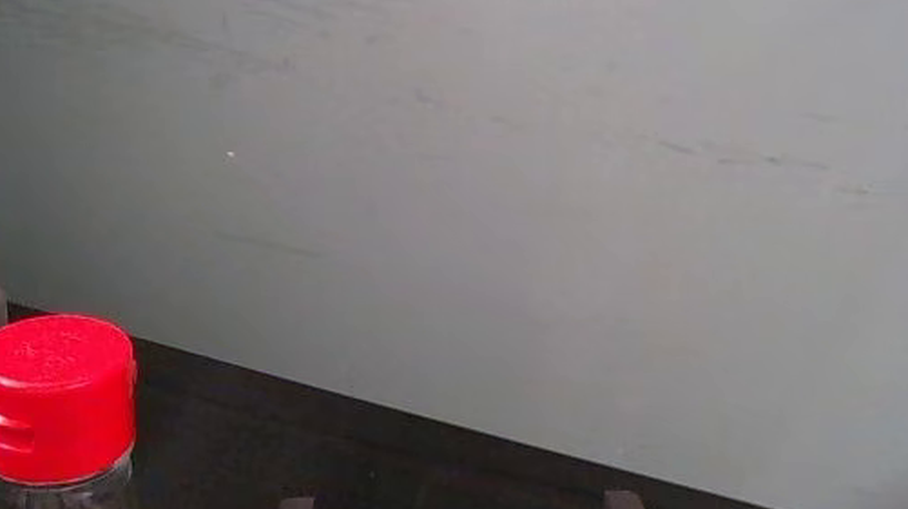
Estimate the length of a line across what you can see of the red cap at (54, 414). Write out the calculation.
Real size ~ 3.4 cm
Opposite edges: (54, 316), (54, 482)
Size in pixels = 482 - 316 = 166 px
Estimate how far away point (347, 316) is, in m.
0.753
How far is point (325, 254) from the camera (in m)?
0.733
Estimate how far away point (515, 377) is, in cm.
73.5
